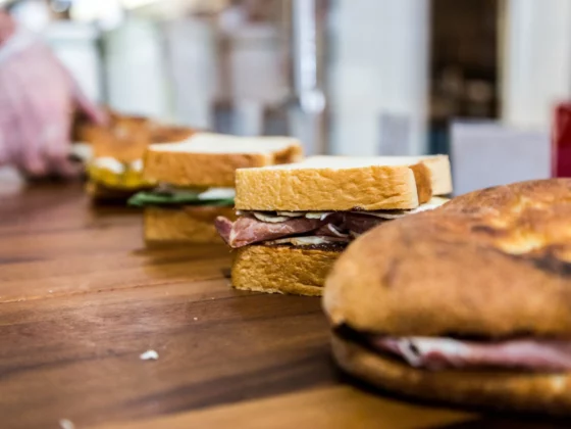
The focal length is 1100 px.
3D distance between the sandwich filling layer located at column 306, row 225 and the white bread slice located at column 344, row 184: 3.4 centimetres
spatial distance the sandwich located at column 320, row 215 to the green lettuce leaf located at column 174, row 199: 17.8 centimetres
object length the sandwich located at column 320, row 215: 13.0 centimetres
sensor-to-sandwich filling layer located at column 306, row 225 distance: 62.6 centimetres
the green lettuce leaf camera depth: 77.1 centimetres
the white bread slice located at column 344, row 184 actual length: 12.0 centimetres
